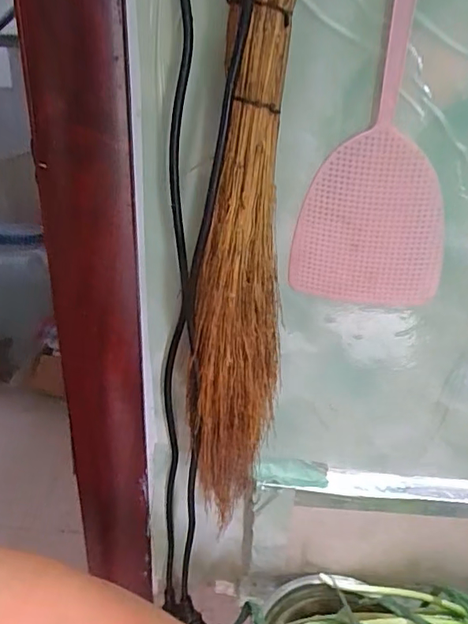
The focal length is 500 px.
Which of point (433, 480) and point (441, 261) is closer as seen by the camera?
point (441, 261)

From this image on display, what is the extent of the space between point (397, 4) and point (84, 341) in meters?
0.354

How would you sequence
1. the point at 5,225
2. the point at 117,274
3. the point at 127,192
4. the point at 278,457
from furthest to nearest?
1. the point at 5,225
2. the point at 278,457
3. the point at 117,274
4. the point at 127,192

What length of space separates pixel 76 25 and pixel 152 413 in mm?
315

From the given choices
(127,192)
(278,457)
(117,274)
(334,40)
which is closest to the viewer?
(334,40)

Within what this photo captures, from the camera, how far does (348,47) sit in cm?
35.4

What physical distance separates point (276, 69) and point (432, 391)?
0.291 meters

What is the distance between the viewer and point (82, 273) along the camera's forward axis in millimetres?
440

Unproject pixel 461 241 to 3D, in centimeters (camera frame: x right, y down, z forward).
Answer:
(17.0, -5.2, 37.9)

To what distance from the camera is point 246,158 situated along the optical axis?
0.337 metres

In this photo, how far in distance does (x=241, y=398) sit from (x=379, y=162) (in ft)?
0.659

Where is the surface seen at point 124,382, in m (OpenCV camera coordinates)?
(-0.105, 0.068, 0.480)

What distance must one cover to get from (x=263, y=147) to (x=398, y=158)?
9.9 centimetres

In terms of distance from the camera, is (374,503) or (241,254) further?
(374,503)

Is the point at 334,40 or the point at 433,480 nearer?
the point at 334,40

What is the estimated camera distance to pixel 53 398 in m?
2.342

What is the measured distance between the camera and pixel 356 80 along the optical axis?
1.183ft

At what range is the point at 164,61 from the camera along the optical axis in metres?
0.344

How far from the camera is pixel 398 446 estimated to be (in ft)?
1.529

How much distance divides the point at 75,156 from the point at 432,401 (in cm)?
35.8

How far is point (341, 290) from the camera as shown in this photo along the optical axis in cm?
41.0

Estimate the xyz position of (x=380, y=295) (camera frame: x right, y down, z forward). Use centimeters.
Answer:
(11.6, -1.3, 40.2)

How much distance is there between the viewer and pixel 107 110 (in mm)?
370
